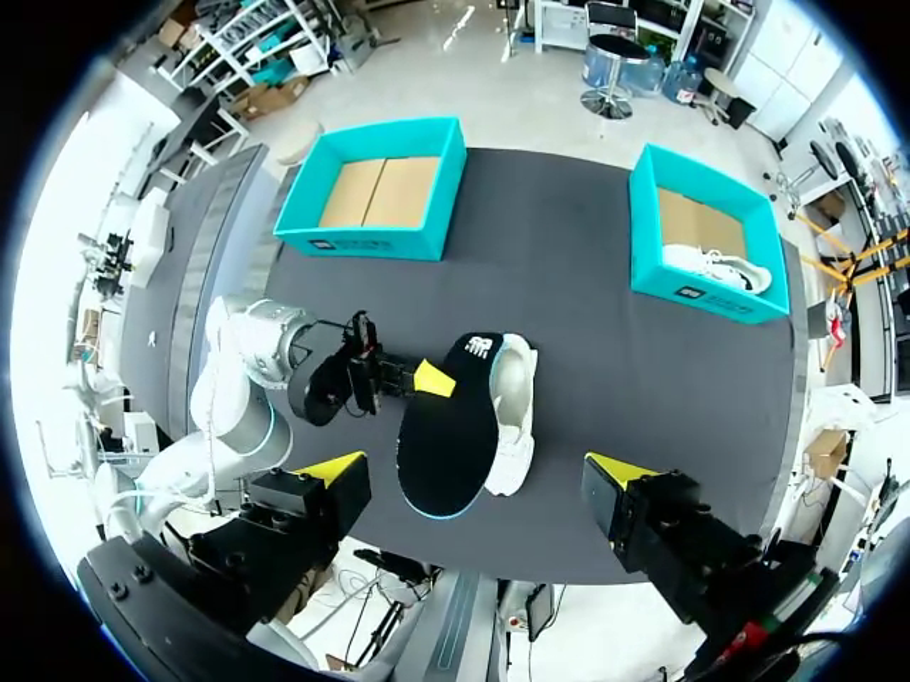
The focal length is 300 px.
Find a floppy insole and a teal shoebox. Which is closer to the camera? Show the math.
Floppy insole: pixel (450, 434), depth ≈ 24.7 cm
Teal shoebox: pixel (661, 169), depth ≈ 49.0 cm
Depths: 24.7 < 49.0
Closer to the camera: floppy insole
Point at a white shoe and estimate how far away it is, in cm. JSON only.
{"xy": [516, 363], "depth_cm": 48.0}
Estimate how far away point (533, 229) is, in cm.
58.1
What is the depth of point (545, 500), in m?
0.528
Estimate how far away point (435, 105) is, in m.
1.593
